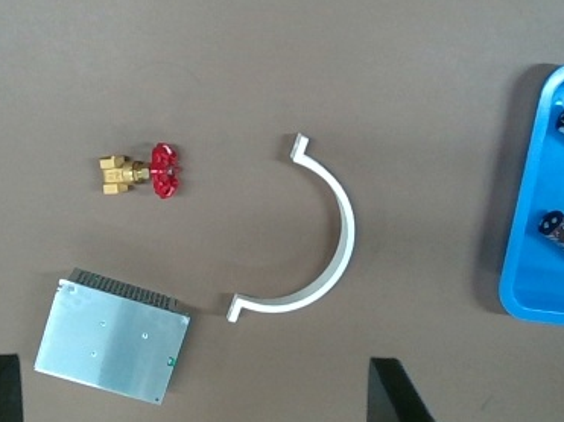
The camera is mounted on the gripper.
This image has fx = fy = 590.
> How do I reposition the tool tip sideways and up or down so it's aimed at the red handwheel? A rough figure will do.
Left 5 cm, then up 3 cm.
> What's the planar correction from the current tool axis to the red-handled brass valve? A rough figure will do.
Left 9 cm, then up 2 cm.
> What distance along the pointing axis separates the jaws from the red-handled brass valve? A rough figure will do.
40 cm.
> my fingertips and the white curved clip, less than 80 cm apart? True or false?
True.
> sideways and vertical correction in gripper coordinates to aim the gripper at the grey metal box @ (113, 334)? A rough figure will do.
Left 10 cm, then down 13 cm.
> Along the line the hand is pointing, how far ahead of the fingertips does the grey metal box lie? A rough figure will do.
39 cm.
